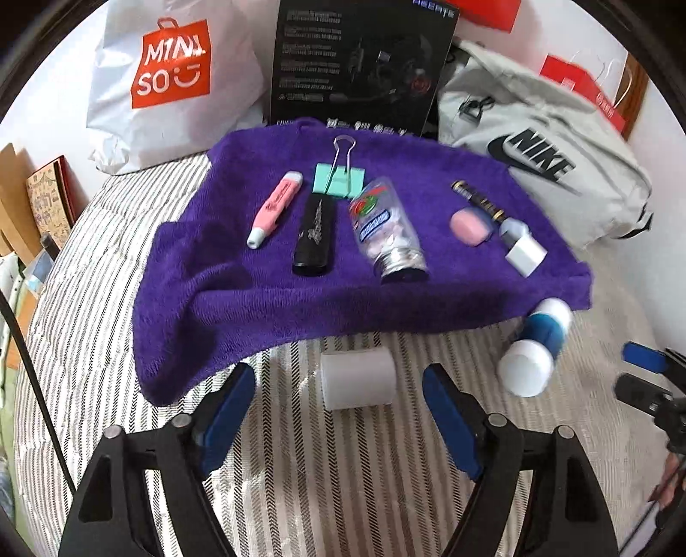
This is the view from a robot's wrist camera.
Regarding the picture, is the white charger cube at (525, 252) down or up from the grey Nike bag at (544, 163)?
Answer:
down
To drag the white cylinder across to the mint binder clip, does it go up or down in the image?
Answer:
up
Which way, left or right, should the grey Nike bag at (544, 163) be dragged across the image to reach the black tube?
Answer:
left
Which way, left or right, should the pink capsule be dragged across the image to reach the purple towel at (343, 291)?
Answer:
left
